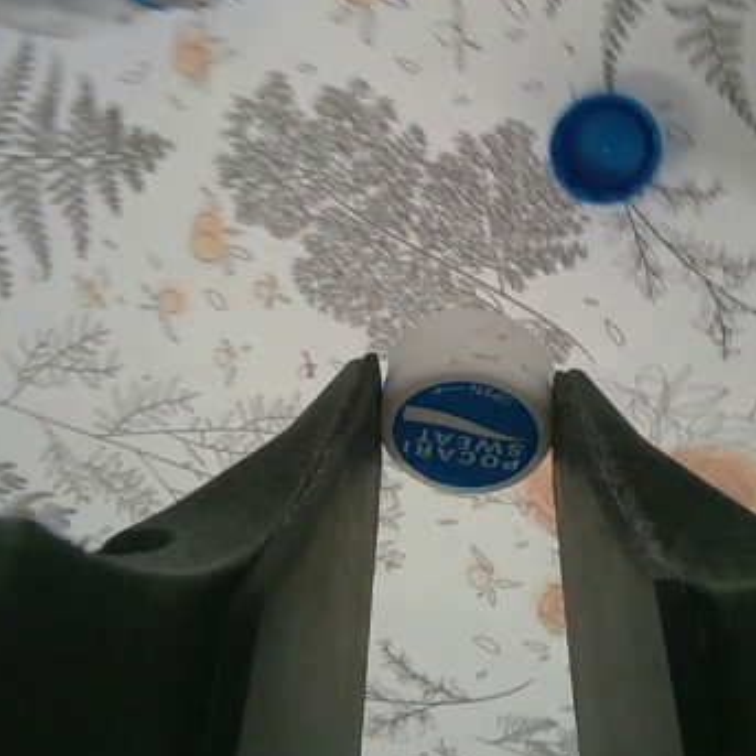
Prompt: If the two objects switched spots, which would shift left in the camera's view, the small blue-and-white bottle cap located at (463, 426) or the loose blue cap located at (607, 146)?
Response: the loose blue cap

Prompt: If the image were wrongly displayed as its mirror image, which way would one look from the loose blue cap located at (607, 146) to find the small blue-and-white bottle cap located at (463, 426), left or right?
Response: right

